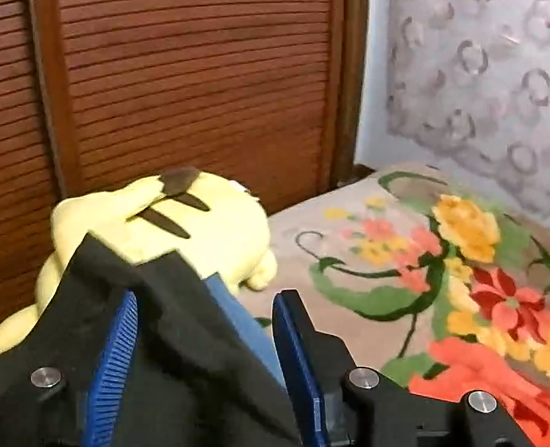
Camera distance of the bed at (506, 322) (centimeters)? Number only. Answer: 68.0
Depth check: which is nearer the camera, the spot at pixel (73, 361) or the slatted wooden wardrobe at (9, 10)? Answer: spot at pixel (73, 361)
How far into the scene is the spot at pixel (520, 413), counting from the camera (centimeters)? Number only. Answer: 51.3
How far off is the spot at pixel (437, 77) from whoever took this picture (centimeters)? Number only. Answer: 158.9
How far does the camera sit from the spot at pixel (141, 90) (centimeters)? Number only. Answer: 68.5
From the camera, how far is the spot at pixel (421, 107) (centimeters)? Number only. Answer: 170.7
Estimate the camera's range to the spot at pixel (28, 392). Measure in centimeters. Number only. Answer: 6.8
